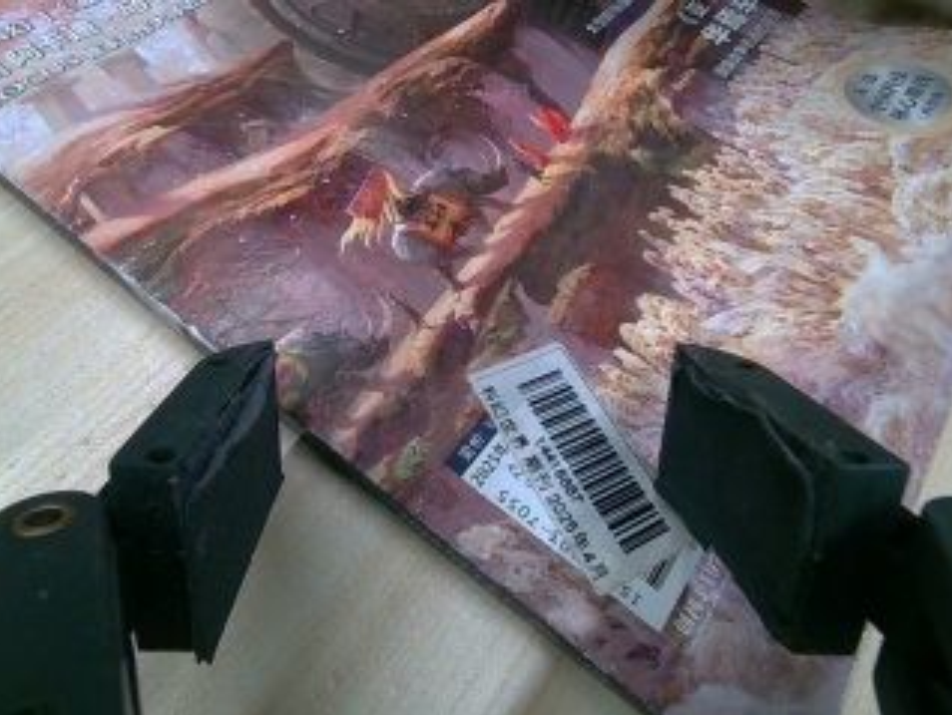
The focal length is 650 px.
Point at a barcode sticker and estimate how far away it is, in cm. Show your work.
Location: (585, 471)
Edge pixels: (508, 362), (646, 569)
Size in pixels = √((646 − 508)² + (569 − 362)²) = 249 px
Physical size ≈ 4.2 cm
Distance from the camera = focal length × physical size ÷ size in pixels = 650 × 4.2 ÷ 249 = 11.0 cm
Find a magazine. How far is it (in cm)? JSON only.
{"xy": [456, 192], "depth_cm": 13.9}
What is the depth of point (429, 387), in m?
0.118
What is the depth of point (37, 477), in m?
0.103
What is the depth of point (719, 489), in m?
0.083
